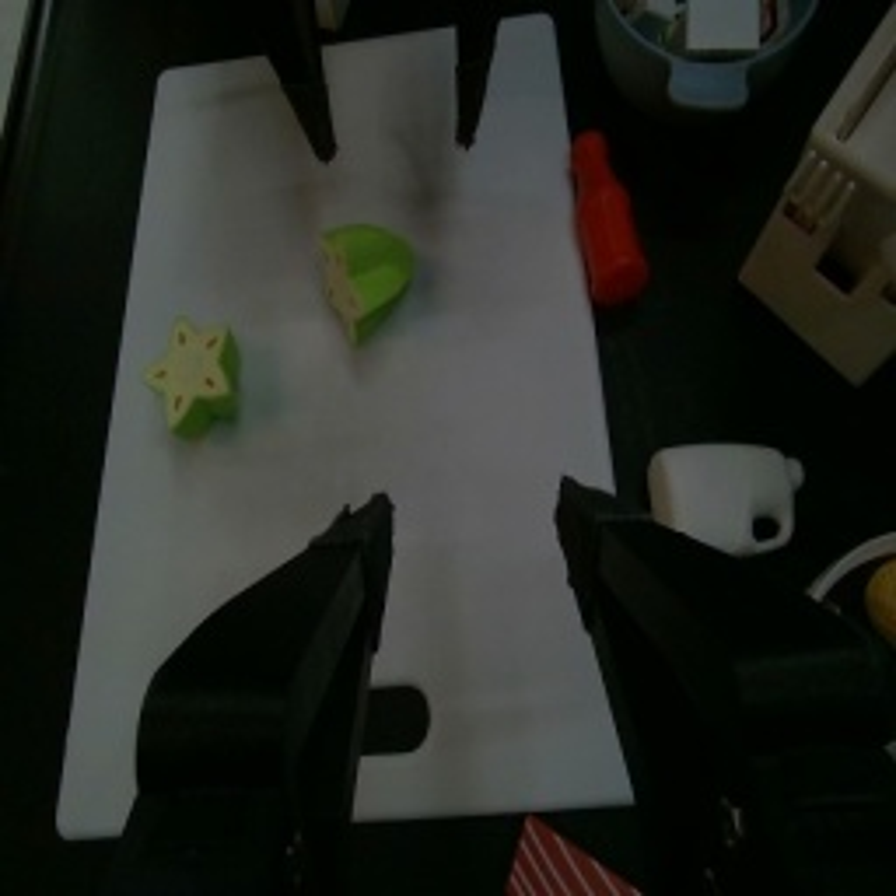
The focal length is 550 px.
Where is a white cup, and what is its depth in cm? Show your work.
Location: (719, 495)
Edge pixels: (652, 500), (792, 500)
Size in pixels = 792 - 652 = 140 px
Actual size ~ 5.8 cm
Depth = focal length * actual size / size in pixels = 550 * 5.8 / 140 = 22.8 cm
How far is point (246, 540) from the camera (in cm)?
25.9
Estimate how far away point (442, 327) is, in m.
0.287
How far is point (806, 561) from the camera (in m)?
0.237
